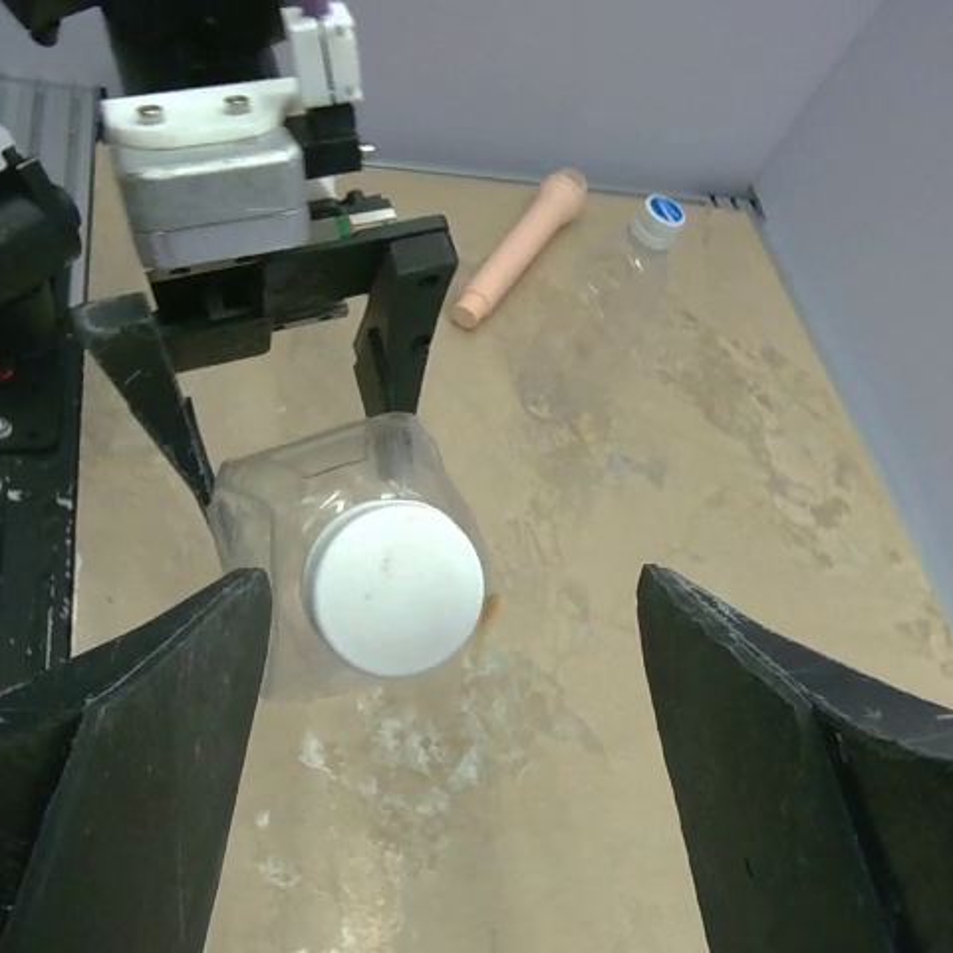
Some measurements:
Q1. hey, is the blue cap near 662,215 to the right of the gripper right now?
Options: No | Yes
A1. Yes

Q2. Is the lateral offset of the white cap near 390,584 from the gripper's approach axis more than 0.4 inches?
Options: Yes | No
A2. Yes

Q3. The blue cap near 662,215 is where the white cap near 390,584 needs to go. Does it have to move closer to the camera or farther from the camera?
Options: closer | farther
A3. farther

